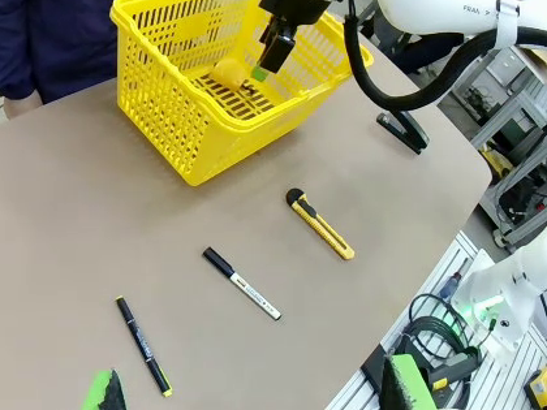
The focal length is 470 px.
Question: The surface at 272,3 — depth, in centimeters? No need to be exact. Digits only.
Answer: 59

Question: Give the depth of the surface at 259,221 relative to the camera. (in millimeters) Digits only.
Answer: 705

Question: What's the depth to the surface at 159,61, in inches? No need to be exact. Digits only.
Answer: 21

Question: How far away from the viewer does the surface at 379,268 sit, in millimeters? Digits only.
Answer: 767

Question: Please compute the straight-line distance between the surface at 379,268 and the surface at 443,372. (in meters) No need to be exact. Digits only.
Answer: 0.27

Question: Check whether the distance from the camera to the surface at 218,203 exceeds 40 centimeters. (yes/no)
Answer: yes

